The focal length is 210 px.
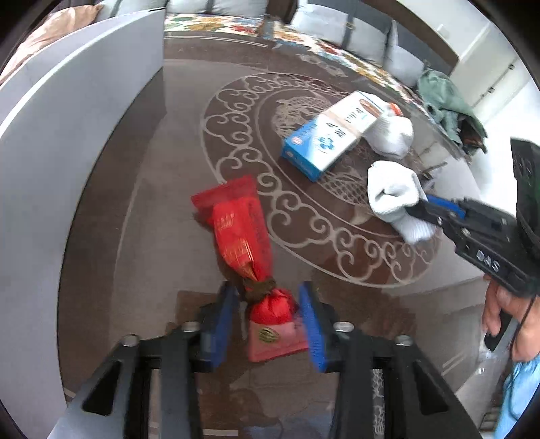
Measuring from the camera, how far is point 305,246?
0.518 feet

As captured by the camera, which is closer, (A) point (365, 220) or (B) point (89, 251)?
(B) point (89, 251)

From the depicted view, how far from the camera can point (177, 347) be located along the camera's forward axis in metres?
0.064

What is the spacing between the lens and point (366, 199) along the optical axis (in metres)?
0.196

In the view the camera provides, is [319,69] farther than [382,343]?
Yes

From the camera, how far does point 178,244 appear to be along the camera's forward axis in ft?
0.439

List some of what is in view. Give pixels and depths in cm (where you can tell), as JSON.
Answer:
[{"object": "grey container", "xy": [68, 135]}, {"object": "blue-and-white box", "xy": [332, 138], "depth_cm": 16.8}, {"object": "red drawstring pouch", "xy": [241, 233], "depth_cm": 11.5}, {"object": "green cloth", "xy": [446, 98]}, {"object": "dark patterned table", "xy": [142, 203], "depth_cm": 13.6}]

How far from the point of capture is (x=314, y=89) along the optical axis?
0.850 ft

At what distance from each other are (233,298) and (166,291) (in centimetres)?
4.8

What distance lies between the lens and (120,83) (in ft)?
0.416

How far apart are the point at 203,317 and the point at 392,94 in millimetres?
660

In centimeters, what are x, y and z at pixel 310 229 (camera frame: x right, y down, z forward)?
(3.7, -0.4, 16.4)

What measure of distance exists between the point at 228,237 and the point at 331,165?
0.123 metres

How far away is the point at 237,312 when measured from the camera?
0.422ft

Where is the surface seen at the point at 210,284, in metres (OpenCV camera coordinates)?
(-0.035, 0.033, 0.130)

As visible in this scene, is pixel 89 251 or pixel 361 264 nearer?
pixel 89 251

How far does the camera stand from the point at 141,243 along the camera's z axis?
0.126 metres

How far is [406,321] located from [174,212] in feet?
0.765
